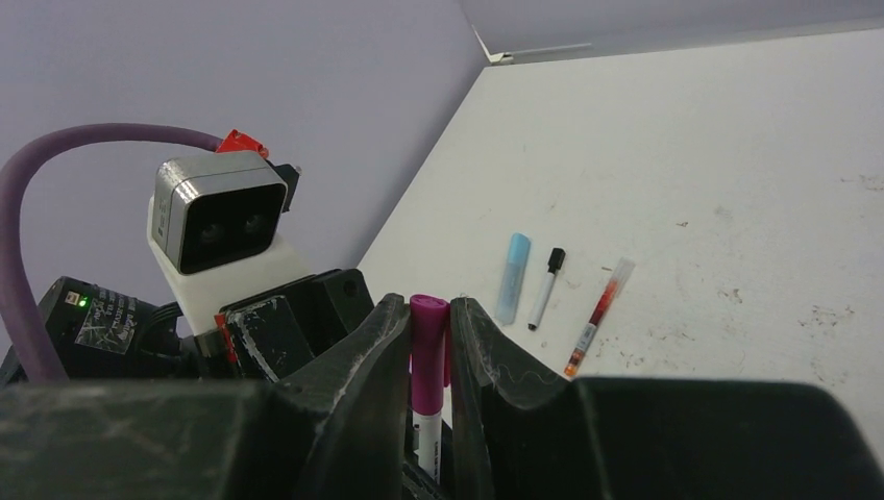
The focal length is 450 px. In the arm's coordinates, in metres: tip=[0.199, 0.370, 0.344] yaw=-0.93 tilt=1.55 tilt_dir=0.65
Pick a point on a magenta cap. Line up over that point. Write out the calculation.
Magenta cap: at (431, 307)
Where the gripper would land: (429, 304)
Error right in the picture ≈ 0.004 m
Error up in the picture ≈ -0.005 m
Picture right, in the arm's axes = (cos(yaw), sin(yaw)) = (cos(-0.93), sin(-0.93)) = (0.598, -0.802)
Picture up, in the arm's axes = (-sin(yaw), cos(yaw)) = (0.802, 0.598)
Move = error right × picture right + error up × picture up = 0.004 × (0.598, -0.802) + (-0.005) × (0.802, 0.598) = (-0.002, -0.006) m
Target = tip + move = (0.199, 0.370) + (-0.002, -0.006) = (0.197, 0.364) m
Distance to move = √((-0.002)² + (-0.006)²) = 0.006 m
Lined up before moving (within 0.02 m)? 0.006 < 0.02, so yes
